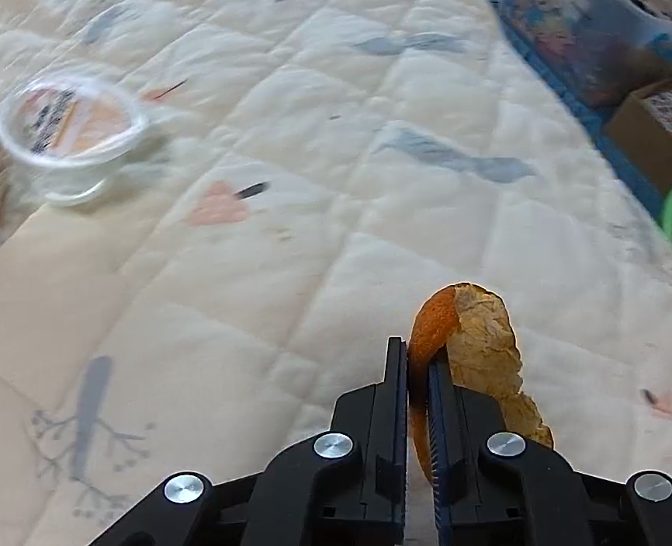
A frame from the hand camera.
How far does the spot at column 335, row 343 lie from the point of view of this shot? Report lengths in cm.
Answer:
The spot at column 335, row 343 sits about 18.1 centimetres away.
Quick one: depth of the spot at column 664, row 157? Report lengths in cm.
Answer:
Depth: 68.2 centimetres.
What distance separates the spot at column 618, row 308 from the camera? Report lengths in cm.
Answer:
The spot at column 618, row 308 sits about 20.6 centimetres away.
